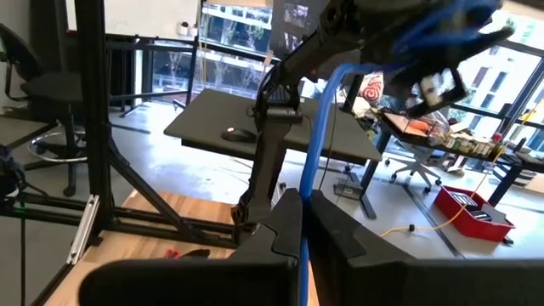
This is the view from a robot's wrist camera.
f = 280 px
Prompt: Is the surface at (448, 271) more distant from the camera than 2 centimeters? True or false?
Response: true

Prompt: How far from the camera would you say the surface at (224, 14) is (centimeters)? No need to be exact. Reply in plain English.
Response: The surface at (224, 14) is at a depth of 303 centimeters.

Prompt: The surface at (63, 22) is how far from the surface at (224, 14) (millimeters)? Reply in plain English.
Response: Measured in 3D, the distance from the surface at (224, 14) to the surface at (63, 22) is 1527 millimeters.

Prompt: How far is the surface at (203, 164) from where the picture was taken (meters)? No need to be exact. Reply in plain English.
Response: The camera is separated from the surface at (203, 164) by 2.54 meters.

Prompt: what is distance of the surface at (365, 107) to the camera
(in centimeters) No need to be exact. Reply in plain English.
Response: Seen from the camera, the surface at (365, 107) lies at a depth of 299 centimeters.

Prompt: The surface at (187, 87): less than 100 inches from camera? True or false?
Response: false

